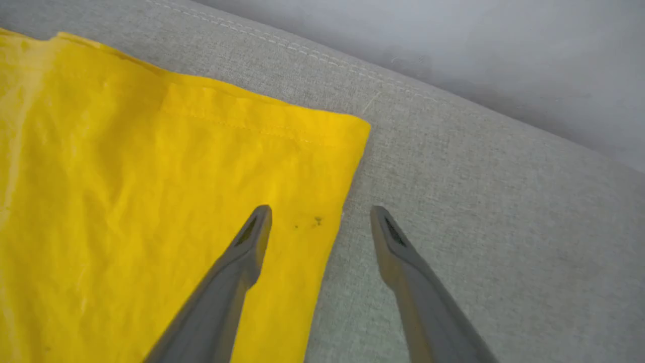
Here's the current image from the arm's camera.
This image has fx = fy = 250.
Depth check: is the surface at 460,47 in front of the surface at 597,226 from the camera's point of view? no
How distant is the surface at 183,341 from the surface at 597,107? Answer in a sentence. The distance of the surface at 597,107 from the surface at 183,341 is about 363mm.
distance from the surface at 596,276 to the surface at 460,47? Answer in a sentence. distance from the surface at 596,276 to the surface at 460,47 is roughly 209mm
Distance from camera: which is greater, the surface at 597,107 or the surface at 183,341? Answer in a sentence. Of the surface at 597,107 and the surface at 183,341, the more remote from the camera is the surface at 597,107.
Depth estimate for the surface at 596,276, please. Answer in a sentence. The range from the camera to the surface at 596,276 is 163mm.
